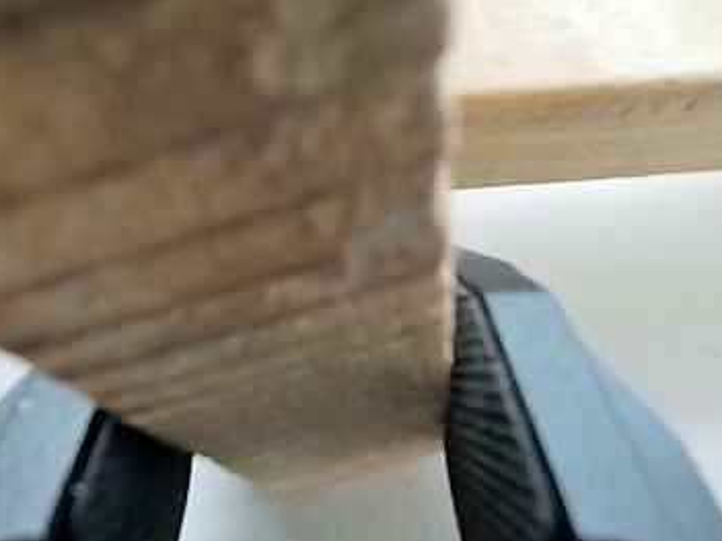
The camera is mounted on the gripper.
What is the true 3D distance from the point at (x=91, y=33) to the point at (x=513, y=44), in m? 0.062
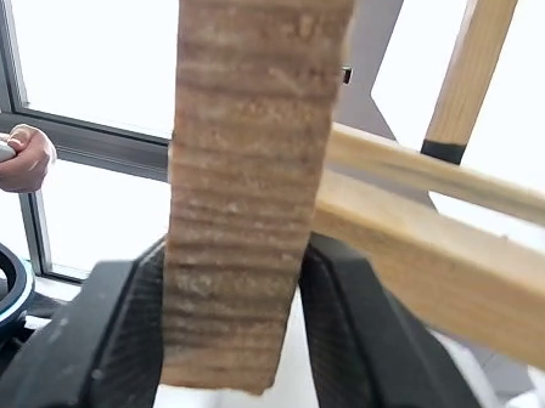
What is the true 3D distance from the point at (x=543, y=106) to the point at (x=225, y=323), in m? 0.347
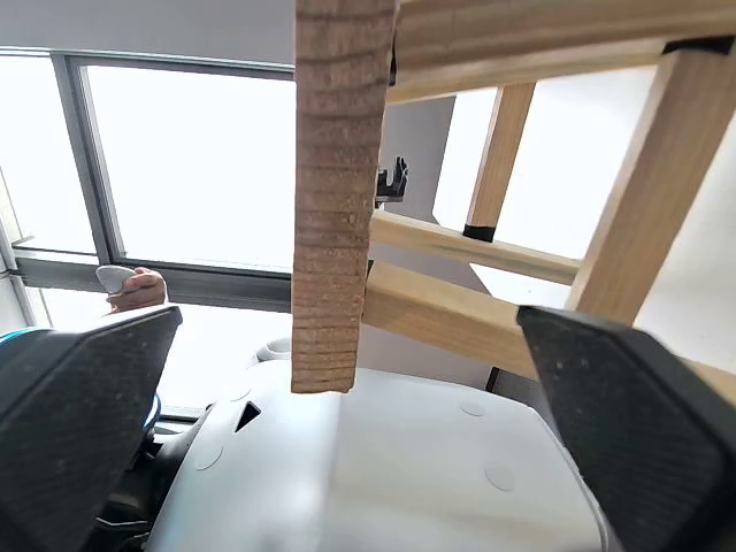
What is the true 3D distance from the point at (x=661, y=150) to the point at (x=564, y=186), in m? 0.318
